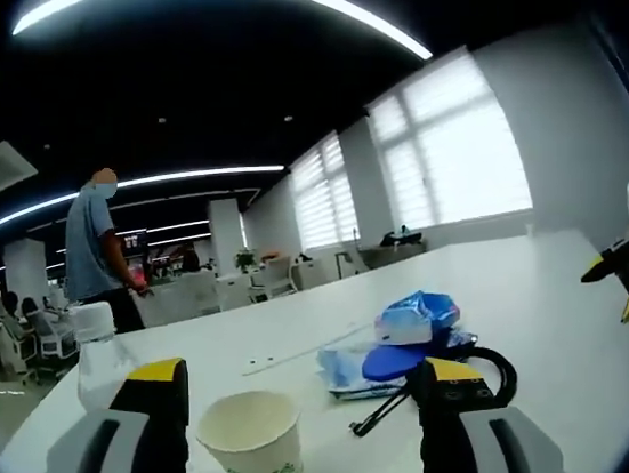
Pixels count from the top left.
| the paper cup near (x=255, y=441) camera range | 0.102 metres |
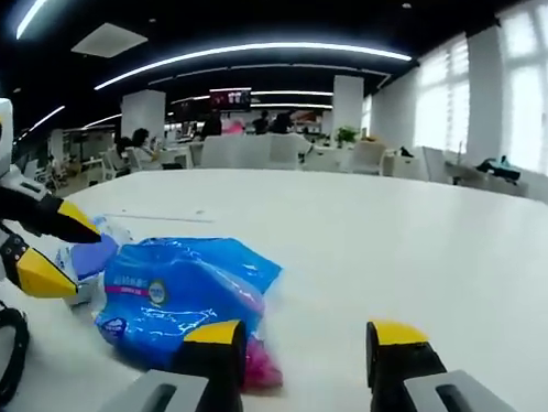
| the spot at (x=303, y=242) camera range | 0.305 metres |
